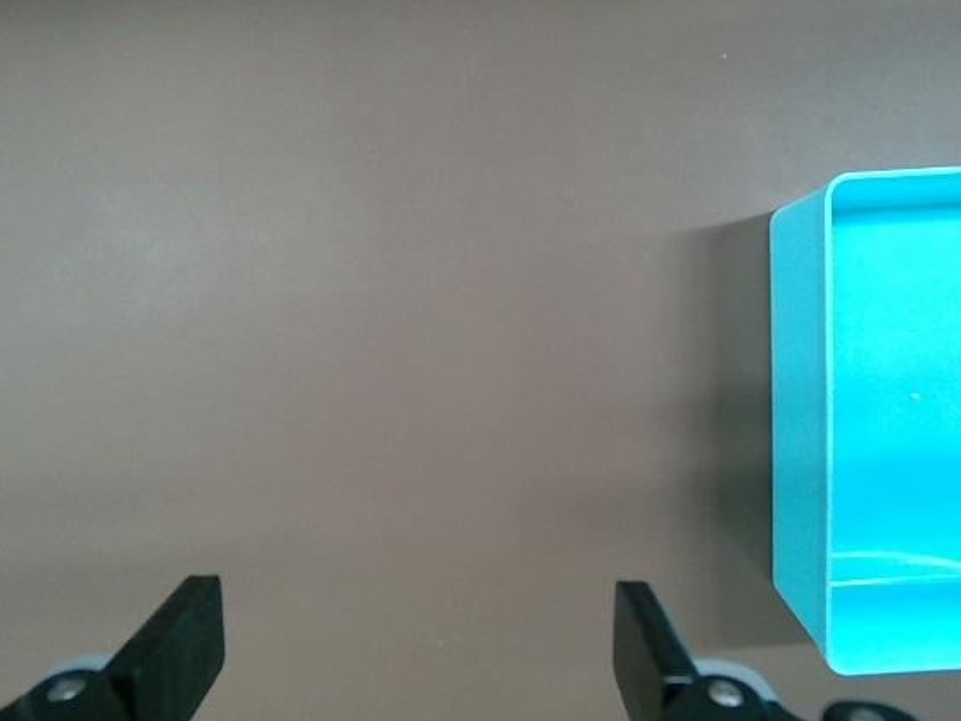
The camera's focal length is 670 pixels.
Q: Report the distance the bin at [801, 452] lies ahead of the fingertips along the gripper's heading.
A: 29.2 cm
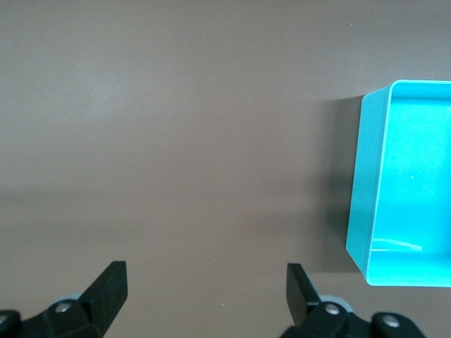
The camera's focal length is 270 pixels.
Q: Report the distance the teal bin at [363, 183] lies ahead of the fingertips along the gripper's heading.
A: 30.6 cm
